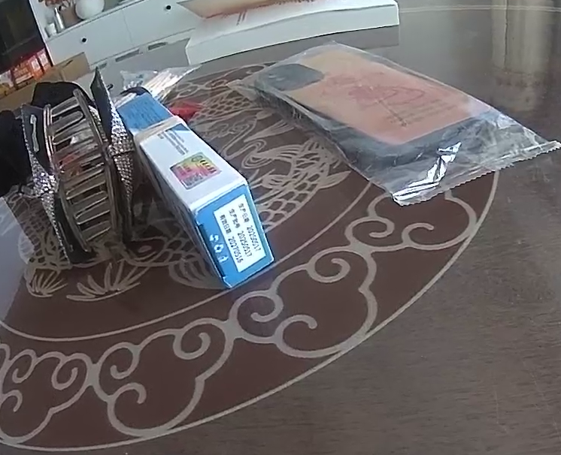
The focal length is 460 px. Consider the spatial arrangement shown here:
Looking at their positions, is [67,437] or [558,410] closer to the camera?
[558,410]

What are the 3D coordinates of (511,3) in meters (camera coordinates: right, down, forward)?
(0.254, -0.287, 0.462)

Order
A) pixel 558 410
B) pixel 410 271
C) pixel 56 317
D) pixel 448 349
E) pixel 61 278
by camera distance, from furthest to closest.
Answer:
pixel 61 278 > pixel 56 317 > pixel 410 271 > pixel 448 349 > pixel 558 410

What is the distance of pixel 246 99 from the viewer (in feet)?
1.083

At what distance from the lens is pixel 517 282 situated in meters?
0.147

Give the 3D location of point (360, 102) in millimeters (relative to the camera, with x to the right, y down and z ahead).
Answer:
(42, -72, 253)

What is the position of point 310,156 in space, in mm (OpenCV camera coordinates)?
(15, -38, 243)

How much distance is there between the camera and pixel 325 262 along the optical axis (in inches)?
6.99

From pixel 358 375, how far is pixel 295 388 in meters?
0.020

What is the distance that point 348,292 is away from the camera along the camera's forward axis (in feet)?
0.532

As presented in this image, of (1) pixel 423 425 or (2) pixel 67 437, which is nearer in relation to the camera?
(1) pixel 423 425

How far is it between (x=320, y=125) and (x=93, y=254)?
0.431 feet

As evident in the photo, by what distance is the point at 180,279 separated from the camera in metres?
0.191

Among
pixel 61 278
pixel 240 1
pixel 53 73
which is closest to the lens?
pixel 61 278

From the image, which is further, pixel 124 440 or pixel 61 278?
pixel 61 278

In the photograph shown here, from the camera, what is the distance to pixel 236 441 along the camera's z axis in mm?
128

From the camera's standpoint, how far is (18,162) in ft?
0.849

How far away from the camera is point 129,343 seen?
0.561 feet

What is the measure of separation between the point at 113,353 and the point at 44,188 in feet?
0.323

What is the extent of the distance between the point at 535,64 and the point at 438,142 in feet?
0.564

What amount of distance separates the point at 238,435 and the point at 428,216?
11.4cm

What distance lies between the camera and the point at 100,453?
5.34 inches

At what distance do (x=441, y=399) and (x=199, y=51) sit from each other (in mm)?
411
